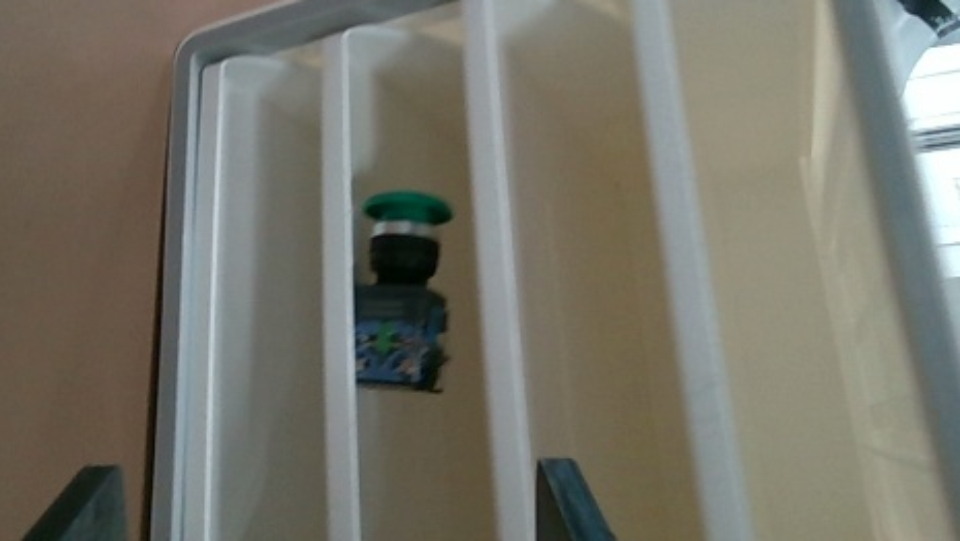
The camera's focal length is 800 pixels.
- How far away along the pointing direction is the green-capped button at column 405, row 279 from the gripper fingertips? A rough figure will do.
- Looking down the gripper's axis, the fingertips are behind the green-capped button at column 405, row 279 by 17 cm.
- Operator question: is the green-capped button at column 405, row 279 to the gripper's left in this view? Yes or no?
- no
